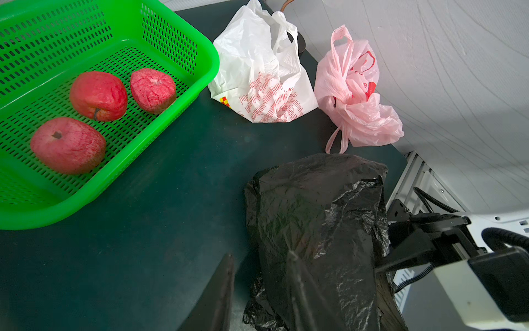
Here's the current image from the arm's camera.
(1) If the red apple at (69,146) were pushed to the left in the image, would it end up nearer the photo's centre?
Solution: no
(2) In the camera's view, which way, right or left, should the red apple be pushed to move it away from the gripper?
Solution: left
